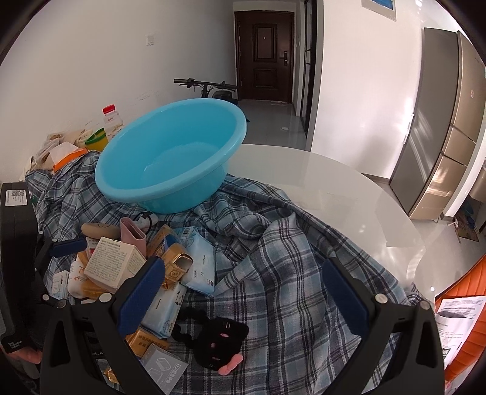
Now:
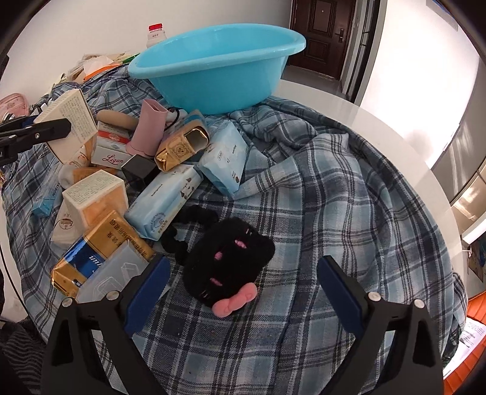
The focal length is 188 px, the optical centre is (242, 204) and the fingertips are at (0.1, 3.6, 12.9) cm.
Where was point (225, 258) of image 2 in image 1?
[217, 345]
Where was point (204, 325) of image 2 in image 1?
[216, 380]
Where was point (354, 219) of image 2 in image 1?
[306, 288]
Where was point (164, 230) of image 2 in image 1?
[172, 329]
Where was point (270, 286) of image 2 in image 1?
[252, 349]
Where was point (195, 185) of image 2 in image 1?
[183, 293]
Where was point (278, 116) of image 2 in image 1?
[233, 215]
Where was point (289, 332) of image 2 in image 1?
[272, 374]
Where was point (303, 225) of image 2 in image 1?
[267, 304]
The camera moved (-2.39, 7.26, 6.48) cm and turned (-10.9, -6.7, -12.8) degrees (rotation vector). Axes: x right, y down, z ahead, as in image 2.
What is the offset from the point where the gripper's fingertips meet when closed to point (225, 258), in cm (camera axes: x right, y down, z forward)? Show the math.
Same point in image 1: (217, 345)
Lens distortion: too large to triangulate
Estimated depth ≈ 11.3 cm
Right of the camera ≈ -1.1 cm
Down from the camera ≈ 3.4 cm
From the fingertips = (right, down, depth) - fingertips = (-1.1, 3.4, 11.3) - (0.1, 3.6, 12.9) = (-1.2, -0.2, -1.6) cm
Would the fingertips close on that exact spot? yes
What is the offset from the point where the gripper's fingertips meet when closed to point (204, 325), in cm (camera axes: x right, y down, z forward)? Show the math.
Same point in image 1: (216, 380)
Lens distortion: too large to triangulate
Estimated depth ≈ 11.8 cm
Right of the camera ≈ -2.9 cm
Down from the camera ≈ 9.1 cm
From the fingertips = (right, down, depth) - fingertips = (-2.9, 9.1, 11.8) - (0.1, 3.6, 12.9) = (-3.0, 5.5, -1.1) cm
Would the fingertips close on that exact spot? no
